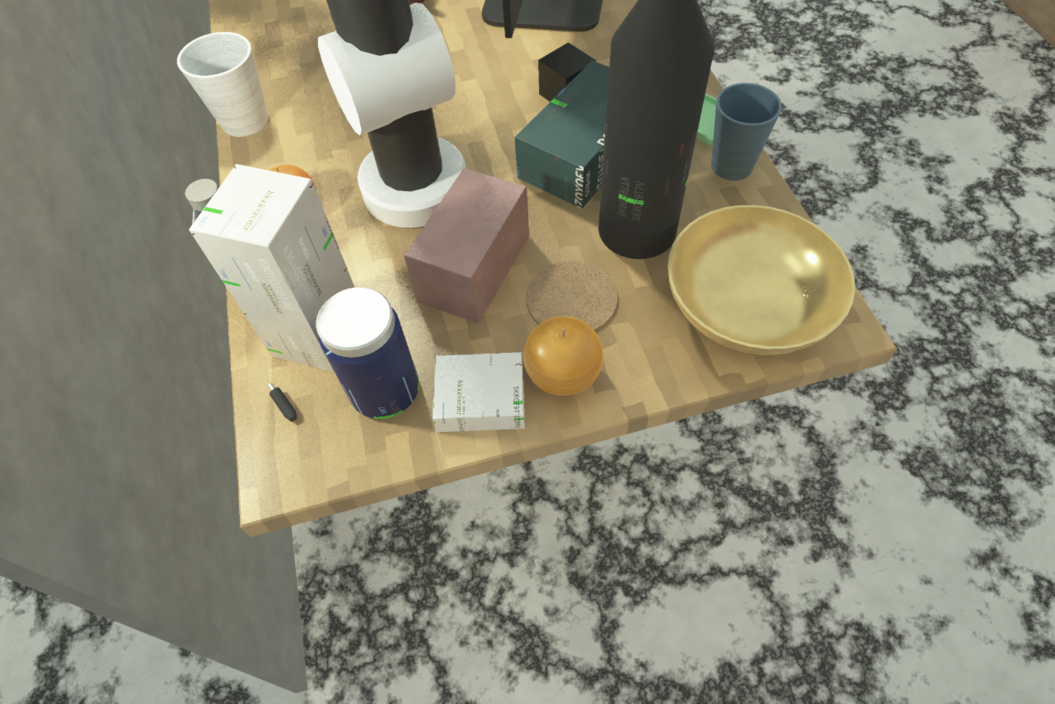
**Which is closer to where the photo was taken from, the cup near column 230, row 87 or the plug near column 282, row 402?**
the plug

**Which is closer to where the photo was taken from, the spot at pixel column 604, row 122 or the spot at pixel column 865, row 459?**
the spot at pixel column 604, row 122

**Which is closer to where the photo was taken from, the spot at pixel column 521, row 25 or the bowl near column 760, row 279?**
the bowl near column 760, row 279

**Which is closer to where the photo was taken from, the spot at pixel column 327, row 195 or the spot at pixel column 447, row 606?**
the spot at pixel column 327, row 195

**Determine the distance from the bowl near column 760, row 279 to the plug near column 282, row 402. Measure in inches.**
19.9 inches

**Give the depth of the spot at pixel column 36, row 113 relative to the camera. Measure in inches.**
30.6 inches

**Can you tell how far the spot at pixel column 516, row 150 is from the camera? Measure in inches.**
32.2 inches

